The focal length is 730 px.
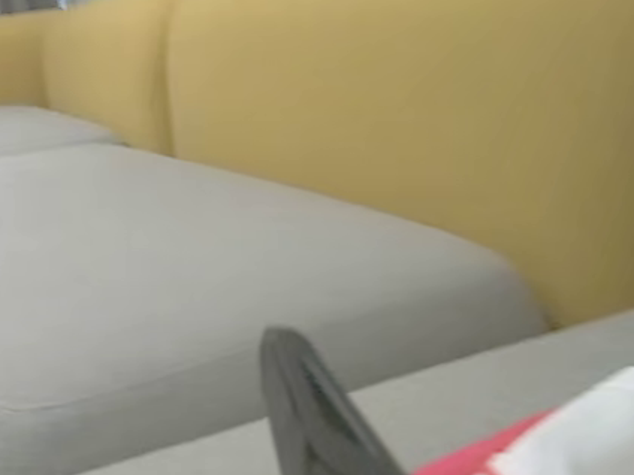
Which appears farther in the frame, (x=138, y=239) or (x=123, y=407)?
(x=138, y=239)

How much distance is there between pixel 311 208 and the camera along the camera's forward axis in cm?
87.7

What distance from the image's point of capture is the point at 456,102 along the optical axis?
2.839 feet

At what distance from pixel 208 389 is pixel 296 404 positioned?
1.546 feet

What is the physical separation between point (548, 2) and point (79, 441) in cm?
57.7

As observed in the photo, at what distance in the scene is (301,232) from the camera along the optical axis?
0.774 m

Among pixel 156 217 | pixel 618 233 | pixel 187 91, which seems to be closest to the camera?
pixel 618 233

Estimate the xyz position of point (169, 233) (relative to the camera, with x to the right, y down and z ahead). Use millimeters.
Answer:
(-152, -5, 762)

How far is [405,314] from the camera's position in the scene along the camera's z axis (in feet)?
2.164

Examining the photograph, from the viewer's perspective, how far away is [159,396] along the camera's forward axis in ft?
1.727

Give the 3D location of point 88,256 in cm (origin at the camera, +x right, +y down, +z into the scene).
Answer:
(-22.4, 1.7, 70.7)

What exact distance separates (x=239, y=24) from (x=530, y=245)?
672mm

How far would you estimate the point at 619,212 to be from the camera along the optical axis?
73.8 centimetres

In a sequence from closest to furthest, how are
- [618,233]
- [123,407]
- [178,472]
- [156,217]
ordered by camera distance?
[178,472], [123,407], [618,233], [156,217]

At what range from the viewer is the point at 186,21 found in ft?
4.776

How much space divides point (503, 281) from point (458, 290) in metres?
0.062

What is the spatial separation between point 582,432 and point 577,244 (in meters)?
0.554

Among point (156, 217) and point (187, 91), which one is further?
point (187, 91)

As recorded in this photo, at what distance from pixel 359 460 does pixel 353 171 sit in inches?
38.14

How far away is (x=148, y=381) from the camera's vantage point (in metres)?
0.529

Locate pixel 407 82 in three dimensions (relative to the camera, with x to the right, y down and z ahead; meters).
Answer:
(0.098, -0.180, 0.927)

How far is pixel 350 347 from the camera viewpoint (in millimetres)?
620

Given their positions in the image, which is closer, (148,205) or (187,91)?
(148,205)
